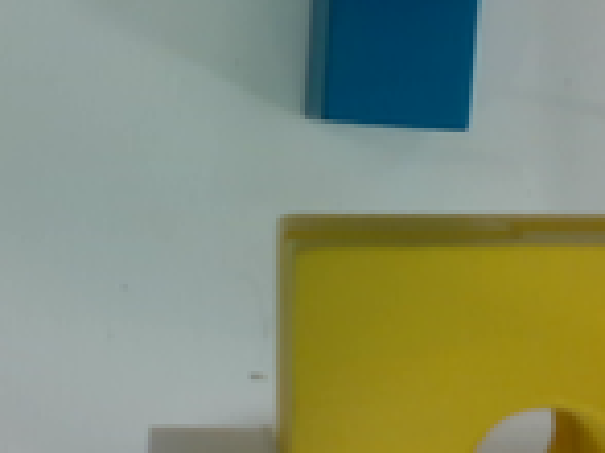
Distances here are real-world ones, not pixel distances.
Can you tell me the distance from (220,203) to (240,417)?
0.048 m

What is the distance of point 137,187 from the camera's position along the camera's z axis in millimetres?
272

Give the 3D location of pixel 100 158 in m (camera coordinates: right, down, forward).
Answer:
(-0.044, -0.015, 0.271)

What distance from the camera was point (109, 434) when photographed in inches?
10.97

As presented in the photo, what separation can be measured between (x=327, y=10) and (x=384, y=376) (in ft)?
0.493

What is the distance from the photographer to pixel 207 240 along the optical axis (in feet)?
0.903

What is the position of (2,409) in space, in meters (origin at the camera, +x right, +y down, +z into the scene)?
(-0.066, 0.040, 0.276)

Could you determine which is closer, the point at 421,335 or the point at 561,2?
the point at 421,335

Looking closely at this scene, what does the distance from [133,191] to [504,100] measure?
83mm

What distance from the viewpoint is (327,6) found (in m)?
0.249

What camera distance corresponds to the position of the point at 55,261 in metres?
0.273

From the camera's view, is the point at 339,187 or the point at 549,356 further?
the point at 339,187

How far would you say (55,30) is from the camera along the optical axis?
0.266 meters

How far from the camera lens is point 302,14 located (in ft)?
0.888

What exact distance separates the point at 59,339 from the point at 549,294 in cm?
18.1

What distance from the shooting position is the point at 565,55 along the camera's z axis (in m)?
0.277

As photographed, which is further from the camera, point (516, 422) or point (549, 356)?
point (516, 422)

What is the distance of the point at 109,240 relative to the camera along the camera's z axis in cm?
27.3

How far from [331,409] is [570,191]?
0.182 m

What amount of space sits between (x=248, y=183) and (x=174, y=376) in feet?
0.149

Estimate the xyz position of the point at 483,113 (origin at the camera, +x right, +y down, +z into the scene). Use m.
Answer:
(0.039, -0.025, 0.277)
